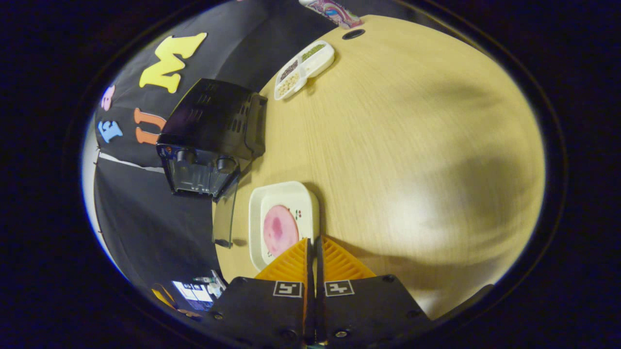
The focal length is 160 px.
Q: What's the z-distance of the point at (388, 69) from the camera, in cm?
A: About 11.4 cm.
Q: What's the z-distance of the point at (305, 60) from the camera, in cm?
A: About 21.6 cm.
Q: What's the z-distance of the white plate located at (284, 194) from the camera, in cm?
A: About 19.7 cm.
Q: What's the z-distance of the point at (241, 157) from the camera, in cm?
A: About 24.8 cm.
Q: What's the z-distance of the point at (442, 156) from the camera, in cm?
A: About 7.9 cm.
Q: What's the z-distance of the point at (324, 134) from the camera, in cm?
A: About 17.1 cm.
